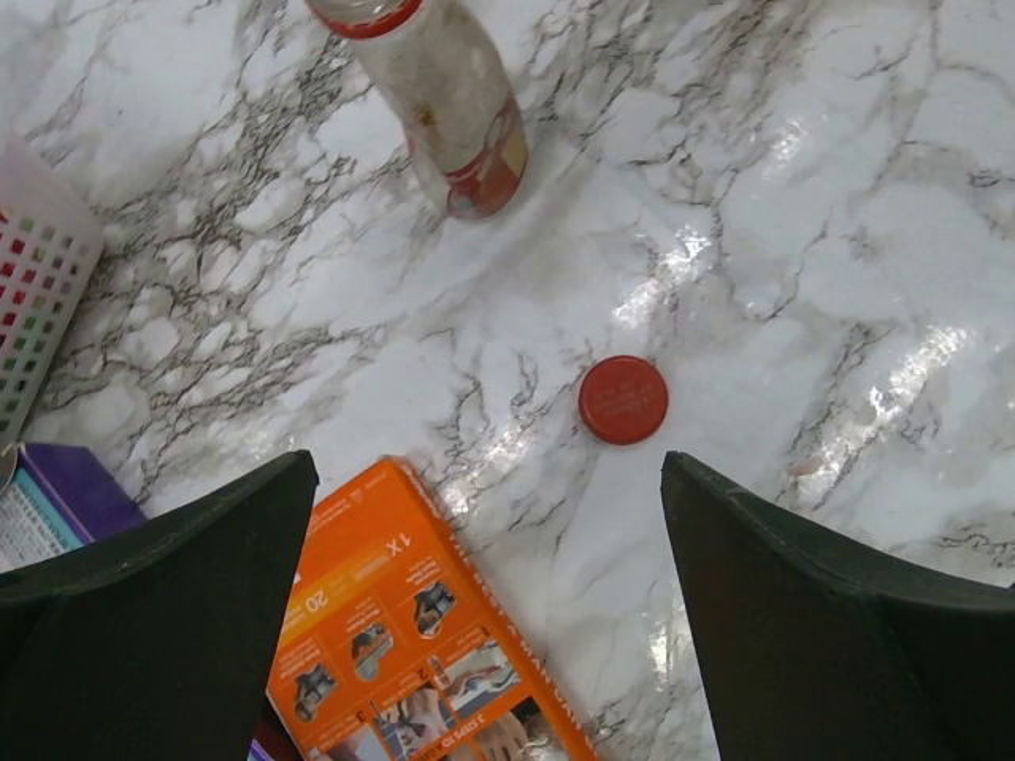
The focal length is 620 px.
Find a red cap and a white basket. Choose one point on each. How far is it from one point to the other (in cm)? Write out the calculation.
Red cap: pixel (622, 397), depth ≈ 27.4 cm
White basket: pixel (51, 237), depth ≈ 27.9 cm
Offset in the image plane ≈ 26.8 cm
Depth offset = 27.9 − 27.4 = 0.5 cm
Distance = √(offset in the image plane² + depth offset²) = √(26.8² + 0.5²) = 26.8 cm
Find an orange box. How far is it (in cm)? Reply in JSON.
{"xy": [403, 665], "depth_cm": 25.8}
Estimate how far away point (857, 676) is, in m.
0.07
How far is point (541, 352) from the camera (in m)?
0.29
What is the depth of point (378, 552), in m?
0.27
